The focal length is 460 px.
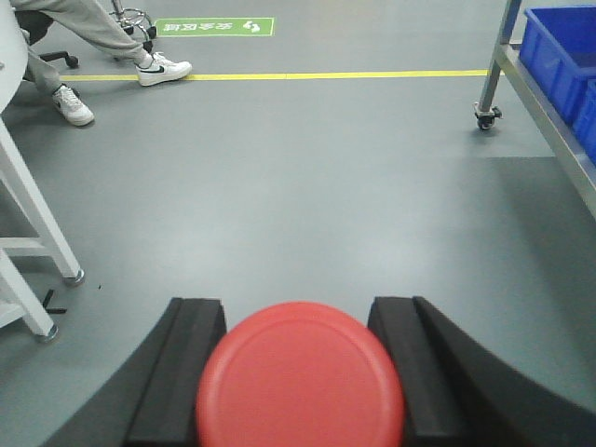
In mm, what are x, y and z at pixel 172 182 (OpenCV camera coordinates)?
(-479, -99, 1782)

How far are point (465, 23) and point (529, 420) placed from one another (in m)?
3.082

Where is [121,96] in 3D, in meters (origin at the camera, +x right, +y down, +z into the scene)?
(-0.851, -0.546, 2.253)

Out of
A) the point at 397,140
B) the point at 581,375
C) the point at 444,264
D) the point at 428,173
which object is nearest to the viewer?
the point at 581,375

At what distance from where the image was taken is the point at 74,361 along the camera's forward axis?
1.257m

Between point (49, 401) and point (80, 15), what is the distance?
166.1 centimetres

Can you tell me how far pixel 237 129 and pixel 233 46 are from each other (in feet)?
2.740

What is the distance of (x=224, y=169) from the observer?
182.9 centimetres

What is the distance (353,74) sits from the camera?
2361 mm

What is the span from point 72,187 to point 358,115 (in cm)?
122.9

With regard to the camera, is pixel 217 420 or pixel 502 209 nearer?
pixel 217 420

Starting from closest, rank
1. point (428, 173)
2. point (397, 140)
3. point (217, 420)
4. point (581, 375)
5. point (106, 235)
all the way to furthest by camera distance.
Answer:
point (217, 420) < point (581, 375) < point (106, 235) < point (428, 173) < point (397, 140)

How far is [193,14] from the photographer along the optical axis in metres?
2.961

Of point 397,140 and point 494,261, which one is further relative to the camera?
point 397,140

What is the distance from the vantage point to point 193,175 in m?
1.811

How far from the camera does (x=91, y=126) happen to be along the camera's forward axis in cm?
207.6

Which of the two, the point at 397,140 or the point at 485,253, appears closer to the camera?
the point at 485,253

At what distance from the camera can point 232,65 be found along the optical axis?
8.061 feet

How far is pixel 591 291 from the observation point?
136.2cm

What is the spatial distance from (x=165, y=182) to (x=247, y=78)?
2.740 feet

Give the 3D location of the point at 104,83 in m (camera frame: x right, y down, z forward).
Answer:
(-0.971, -0.634, 2.348)

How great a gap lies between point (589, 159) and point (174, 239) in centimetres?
124.8

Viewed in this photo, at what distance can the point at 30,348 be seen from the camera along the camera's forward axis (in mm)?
1289
